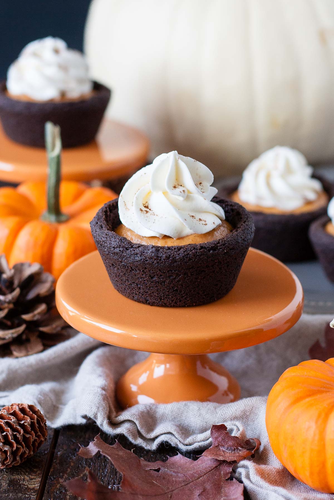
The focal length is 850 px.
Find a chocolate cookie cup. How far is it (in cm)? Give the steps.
Pixel: (173, 262)
Edges: (104, 260), (242, 260)
Size in the image = 242 - 104 = 138 px
True size ≈ 6.1 cm
Distance = focal length · true size / size in the image = 850 · 6.1 / 138 = 37.6 cm
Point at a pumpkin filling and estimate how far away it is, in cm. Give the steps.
Pixel: (176, 241)
Edges: (117, 233), (231, 229)
Size in the image = √((231 - 117)² + (233 - 229)²) = 114 px
True size ≈ 5.2 cm
Distance = focal length · true size / size in the image = 850 · 5.2 / 114 = 38.8 cm
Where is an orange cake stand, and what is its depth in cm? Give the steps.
Pixel: (181, 328)
Edges: (73, 326), (298, 318)
Size in the image = √((298 - 73)² + (326 - 318)²) = 225 px
True size ≈ 10.2 cm
Distance = focal length · true size / size in the image = 850 · 10.2 / 225 = 38.5 cm
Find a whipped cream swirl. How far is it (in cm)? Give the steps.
Pixel: (170, 199)
Edges: (118, 203), (216, 192)
Size in the image = √((216 - 118)² + (203 - 192)²) = 99 px
True size ≈ 4.5 cm
Distance = focal length · true size / size in the image = 850 · 4.5 / 99 = 38.6 cm
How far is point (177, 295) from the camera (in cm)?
37.9
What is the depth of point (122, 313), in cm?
37.7
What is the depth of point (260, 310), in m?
0.379
